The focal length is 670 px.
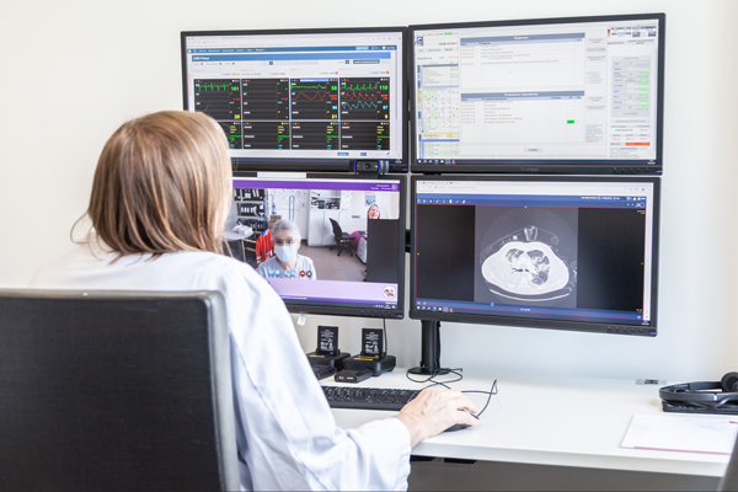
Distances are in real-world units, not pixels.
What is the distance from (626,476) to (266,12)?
1748 millimetres

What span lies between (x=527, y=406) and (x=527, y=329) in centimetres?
40

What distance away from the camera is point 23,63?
7.60 ft

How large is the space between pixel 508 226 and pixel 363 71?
60 centimetres

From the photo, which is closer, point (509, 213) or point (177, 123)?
point (177, 123)

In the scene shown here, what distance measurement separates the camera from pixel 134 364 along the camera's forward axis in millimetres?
878

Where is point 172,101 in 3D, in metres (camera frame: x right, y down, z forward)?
(-0.64, -0.47, 2.19)

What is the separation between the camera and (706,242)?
1.80 m

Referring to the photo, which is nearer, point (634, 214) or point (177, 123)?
point (177, 123)

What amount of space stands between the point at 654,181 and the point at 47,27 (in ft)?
6.52

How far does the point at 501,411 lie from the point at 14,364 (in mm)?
1040

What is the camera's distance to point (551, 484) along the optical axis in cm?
199

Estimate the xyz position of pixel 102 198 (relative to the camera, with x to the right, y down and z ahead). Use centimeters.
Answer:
(-41, -7, 105)

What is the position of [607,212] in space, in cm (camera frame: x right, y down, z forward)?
(59, -8, 167)

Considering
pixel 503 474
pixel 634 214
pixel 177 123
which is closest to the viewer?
pixel 177 123

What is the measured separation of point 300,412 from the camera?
100 cm

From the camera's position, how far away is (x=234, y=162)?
6.60 feet

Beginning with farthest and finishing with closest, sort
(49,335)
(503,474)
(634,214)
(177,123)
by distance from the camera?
(503,474) → (634,214) → (177,123) → (49,335)

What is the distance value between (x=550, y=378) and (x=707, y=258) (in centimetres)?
53

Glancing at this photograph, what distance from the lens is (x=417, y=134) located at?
187 centimetres

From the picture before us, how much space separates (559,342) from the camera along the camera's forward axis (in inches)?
76.5

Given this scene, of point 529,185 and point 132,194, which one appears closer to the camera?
point 132,194

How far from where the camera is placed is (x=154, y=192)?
1.02 m
